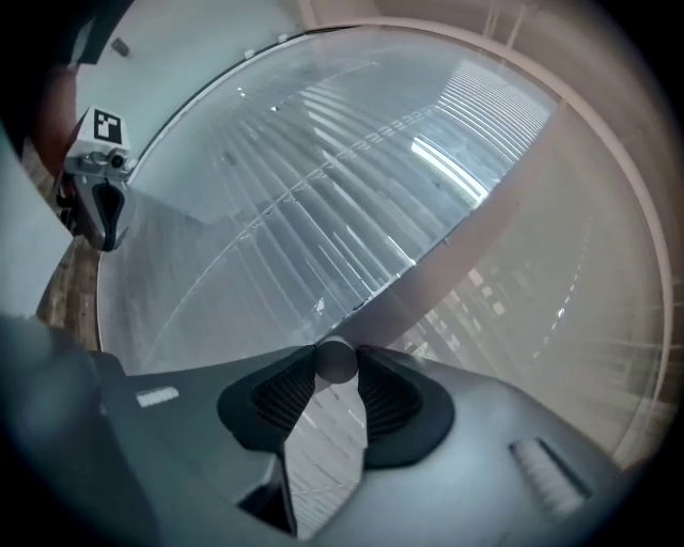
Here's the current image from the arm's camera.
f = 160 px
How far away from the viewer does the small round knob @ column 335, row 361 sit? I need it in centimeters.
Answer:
9.8 cm
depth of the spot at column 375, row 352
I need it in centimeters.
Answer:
8.4 cm
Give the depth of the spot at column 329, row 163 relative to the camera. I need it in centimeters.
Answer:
16.4 cm
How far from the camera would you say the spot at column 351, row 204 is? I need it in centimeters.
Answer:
14.7 cm
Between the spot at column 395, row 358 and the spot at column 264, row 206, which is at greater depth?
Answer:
the spot at column 264, row 206
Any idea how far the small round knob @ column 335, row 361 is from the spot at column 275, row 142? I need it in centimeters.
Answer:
29.5 cm
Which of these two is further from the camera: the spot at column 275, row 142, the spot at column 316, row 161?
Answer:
the spot at column 275, row 142
